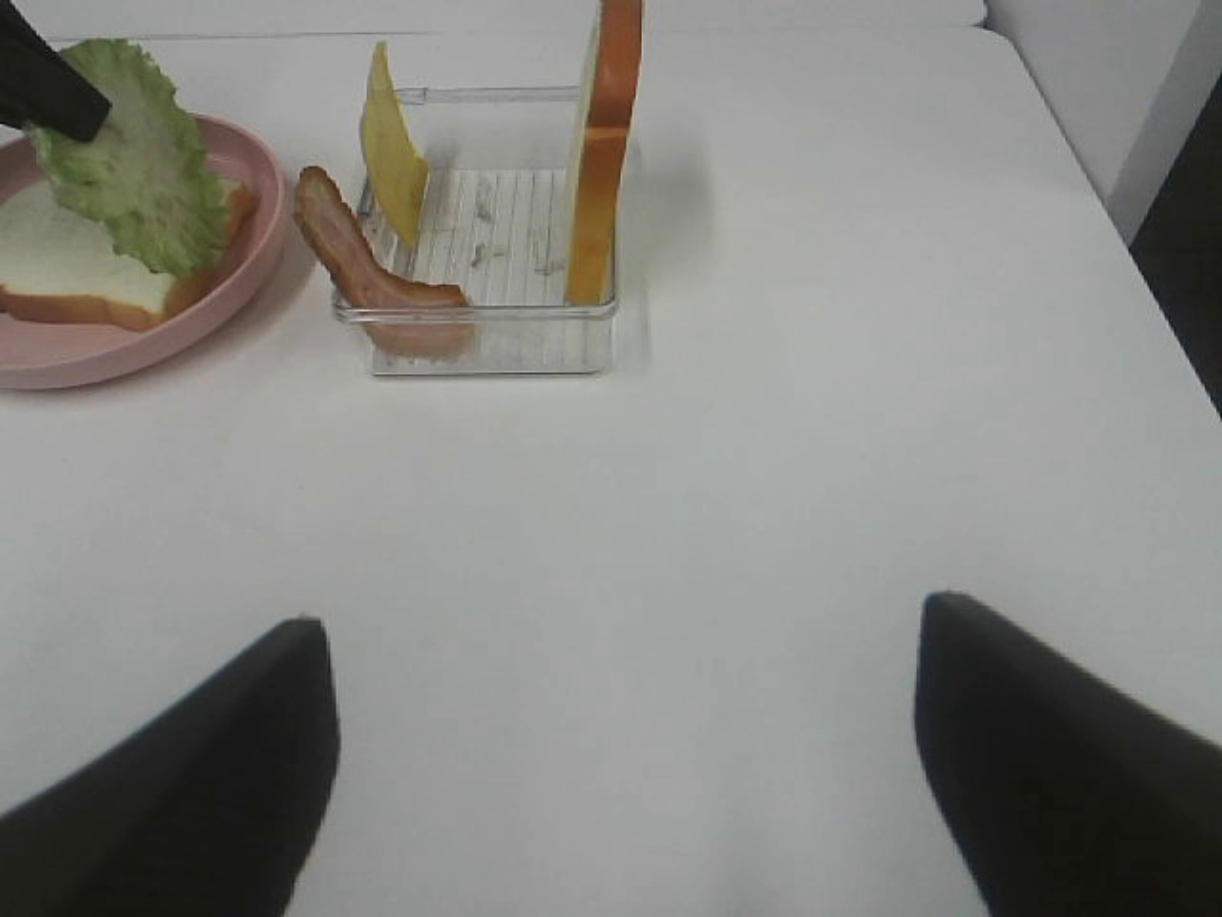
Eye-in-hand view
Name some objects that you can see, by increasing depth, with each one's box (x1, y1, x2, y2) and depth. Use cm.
bread slice: [565, 0, 643, 304]; 41.9 cm
pink plate: [0, 117, 286, 390]; 48.3 cm
bread slice: [0, 180, 256, 331]; 49.6 cm
yellow cheese slice: [361, 42, 430, 248]; 53.0 cm

